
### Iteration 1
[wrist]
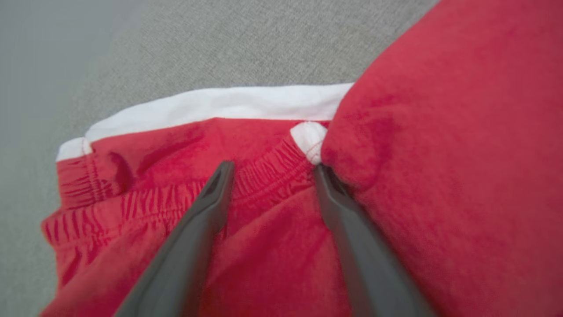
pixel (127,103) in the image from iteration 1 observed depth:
12.6 centimeters
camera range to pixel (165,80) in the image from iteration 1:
12.1 centimeters

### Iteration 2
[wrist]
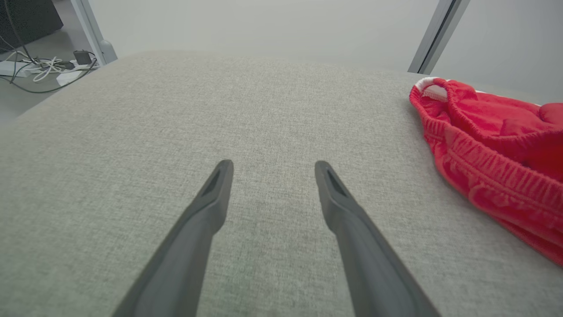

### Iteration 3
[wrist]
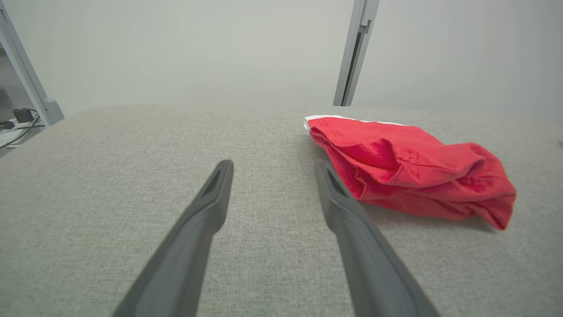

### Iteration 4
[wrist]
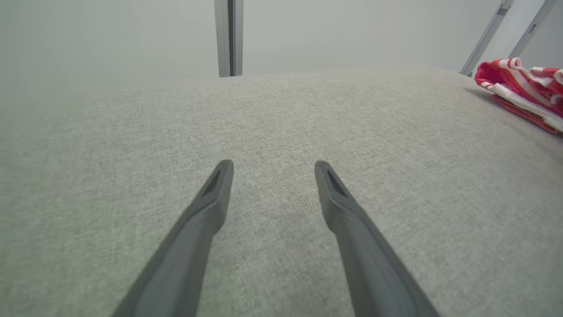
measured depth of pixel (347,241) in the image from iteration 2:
7.1 centimeters
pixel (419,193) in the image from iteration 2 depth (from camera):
15.4 centimeters
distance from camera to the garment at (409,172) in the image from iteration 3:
14.4 centimeters
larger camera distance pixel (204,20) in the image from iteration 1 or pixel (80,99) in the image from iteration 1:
pixel (80,99) in the image from iteration 1
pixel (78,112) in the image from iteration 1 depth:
14.1 centimeters
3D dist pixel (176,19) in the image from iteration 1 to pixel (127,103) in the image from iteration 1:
5.8 centimeters
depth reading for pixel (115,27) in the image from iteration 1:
15.2 centimeters
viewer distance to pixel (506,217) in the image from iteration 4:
13.2 centimeters
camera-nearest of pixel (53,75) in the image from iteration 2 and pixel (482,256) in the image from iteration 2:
pixel (482,256) in the image from iteration 2
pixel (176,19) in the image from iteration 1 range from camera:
12.8 centimeters
